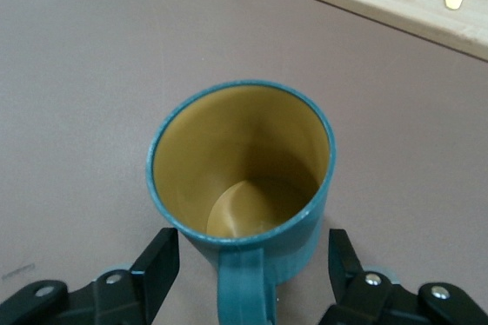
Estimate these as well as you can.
Query: Give the pixel coordinates of the handle.
Result: column 246, row 297
